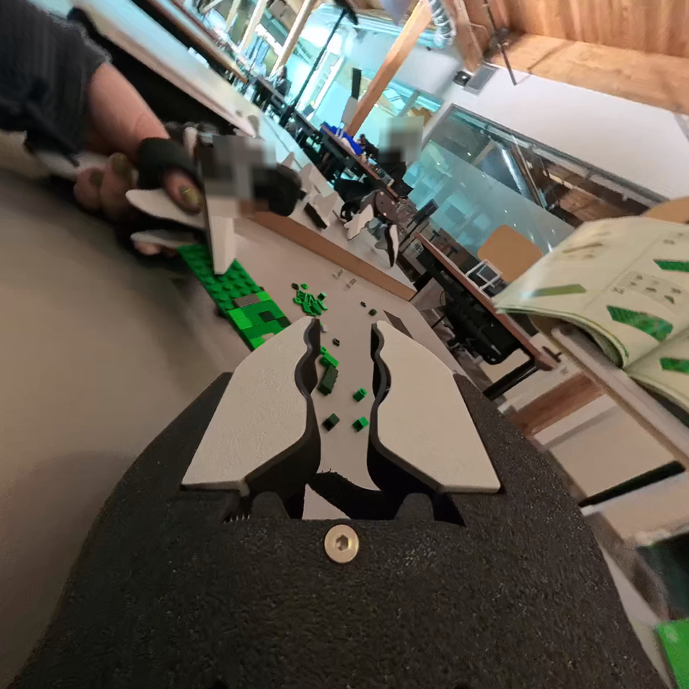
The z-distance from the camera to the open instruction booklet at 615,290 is 29.5 centimeters.
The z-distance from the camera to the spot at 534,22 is 363.5 centimeters.
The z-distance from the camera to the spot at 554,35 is 362.1 centimeters.
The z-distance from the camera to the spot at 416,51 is 499.2 centimeters.
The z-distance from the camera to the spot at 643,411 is 28.4 centimeters.
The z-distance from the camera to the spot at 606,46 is 326.5 centimeters.
